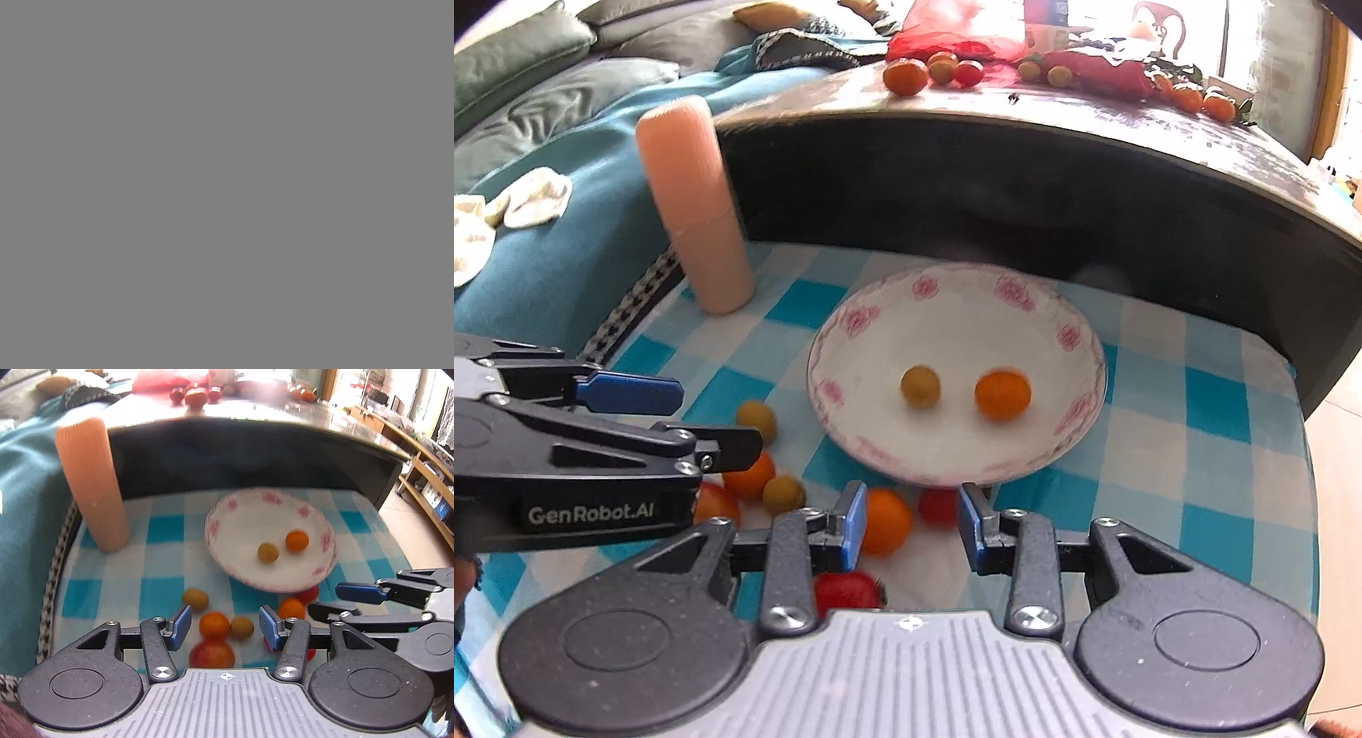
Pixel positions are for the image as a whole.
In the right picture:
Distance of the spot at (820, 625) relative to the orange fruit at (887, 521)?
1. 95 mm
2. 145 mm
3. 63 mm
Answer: 2. 145 mm
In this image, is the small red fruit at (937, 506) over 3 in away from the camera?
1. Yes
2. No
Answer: 1. Yes
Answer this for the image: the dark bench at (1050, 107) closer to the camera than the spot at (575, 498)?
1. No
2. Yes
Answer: 1. No
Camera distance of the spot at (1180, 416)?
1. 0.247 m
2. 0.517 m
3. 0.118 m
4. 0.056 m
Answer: 1. 0.247 m
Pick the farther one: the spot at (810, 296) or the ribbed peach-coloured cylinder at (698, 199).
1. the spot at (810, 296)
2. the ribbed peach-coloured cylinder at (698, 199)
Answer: 1. the spot at (810, 296)
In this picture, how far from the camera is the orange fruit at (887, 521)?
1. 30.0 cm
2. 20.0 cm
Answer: 2. 20.0 cm
